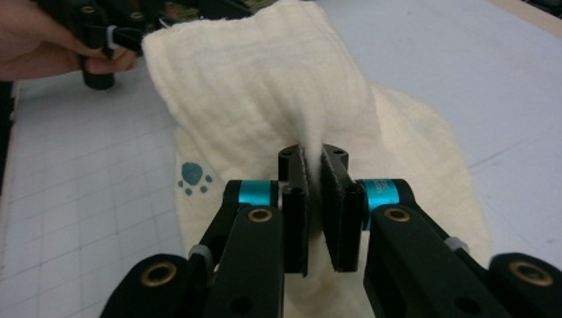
I need to know: is pixel (186, 70) over 7 cm from the camera? Yes or no?
yes

Of the two, the cloth at (277, 85) and pixel (461, 183), which one is farther back?
pixel (461, 183)

Depth of pixel (134, 166) from the viewer (centimeters)? Number only.
21.8

